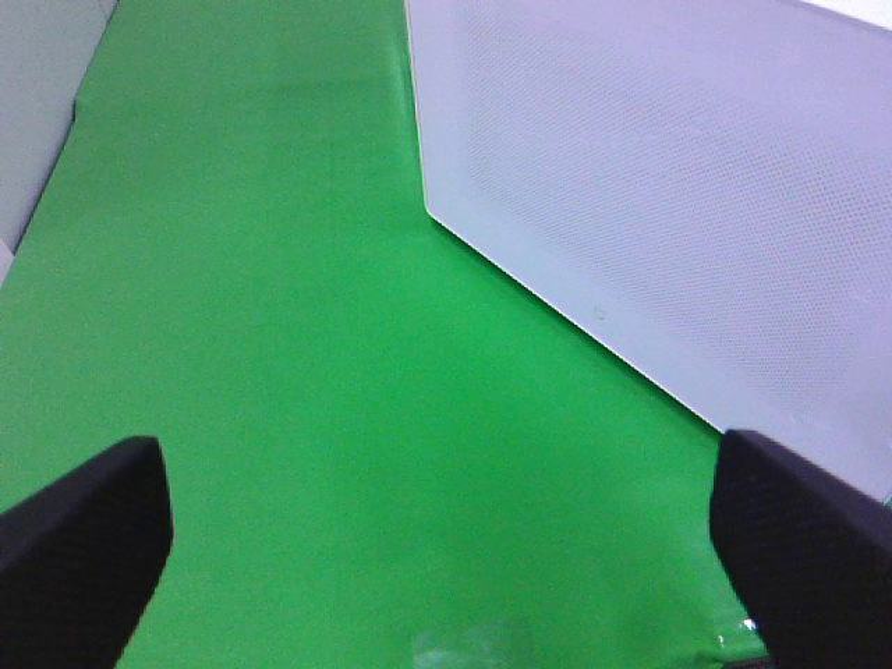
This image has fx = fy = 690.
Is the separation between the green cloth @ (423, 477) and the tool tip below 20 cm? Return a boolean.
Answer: false
